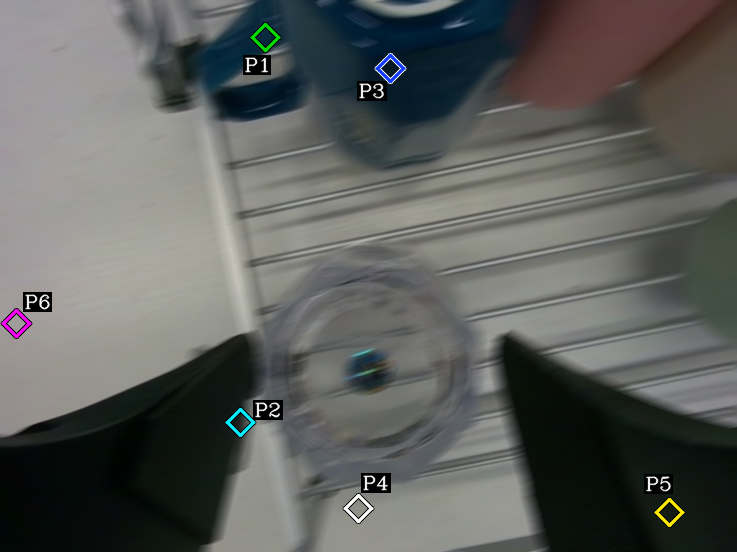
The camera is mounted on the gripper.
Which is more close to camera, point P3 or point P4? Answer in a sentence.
Point P3 is closest.
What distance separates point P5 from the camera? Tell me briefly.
6.7 cm or so.
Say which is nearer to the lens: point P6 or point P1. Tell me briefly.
Looks like point P1.
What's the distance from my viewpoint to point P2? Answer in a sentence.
That's 15.3 cm.
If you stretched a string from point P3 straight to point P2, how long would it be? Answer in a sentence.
The distance is about 12.0 cm.
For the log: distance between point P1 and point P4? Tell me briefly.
Looks like 25.2 cm.
